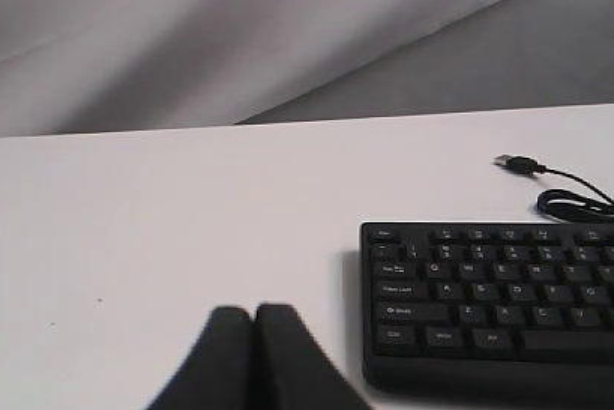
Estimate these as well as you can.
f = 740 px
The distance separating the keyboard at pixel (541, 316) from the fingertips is 11.6 inches.
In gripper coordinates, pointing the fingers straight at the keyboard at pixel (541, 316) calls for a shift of 5.8 inches right and 4.7 inches down.
